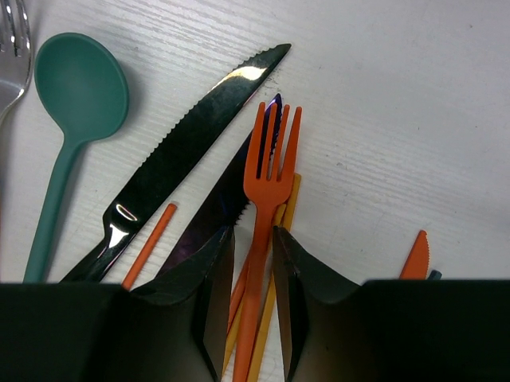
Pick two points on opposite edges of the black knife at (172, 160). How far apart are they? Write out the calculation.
Actual size ≈ 1.9 cm
Edges: (157, 147), (188, 173)
Apparent size = √((188 − 157)² + (173 − 147)²) = 40 px
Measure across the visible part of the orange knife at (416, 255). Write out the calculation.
Actual size ≈ 1.2 cm
Edges: (408, 253), (429, 260)
Apparent size = √((429 − 408)² + (260 − 253)²) = 22 px
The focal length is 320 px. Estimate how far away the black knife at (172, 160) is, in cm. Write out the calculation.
Depth = focal length × actual size / apparent size = 320 × 1.9 / 40 = 15.2 cm
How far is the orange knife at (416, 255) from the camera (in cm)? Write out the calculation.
Depth = focal length × actual size / apparent size = 320 × 1.2 / 22 = 17.5 cm
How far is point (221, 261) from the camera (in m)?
0.107
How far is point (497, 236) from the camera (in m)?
0.161
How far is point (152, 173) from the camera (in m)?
0.148
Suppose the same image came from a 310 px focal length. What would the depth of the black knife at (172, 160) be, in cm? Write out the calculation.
Depth = focal length × actual size / apparent size = 310 × 1.9 / 40 = 14.7 cm
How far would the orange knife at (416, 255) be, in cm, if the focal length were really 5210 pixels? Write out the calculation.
Depth = focal length × actual size / apparent size = 5210 × 1.2 / 22 = 284.2 cm
